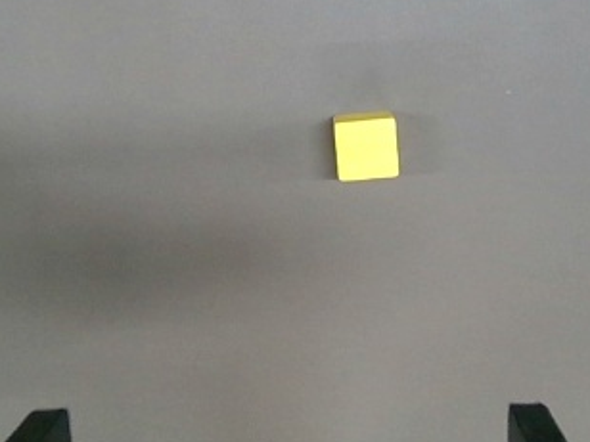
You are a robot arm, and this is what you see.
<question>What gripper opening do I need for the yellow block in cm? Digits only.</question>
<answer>5.1</answer>
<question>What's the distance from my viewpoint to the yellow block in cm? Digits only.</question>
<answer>60.0</answer>
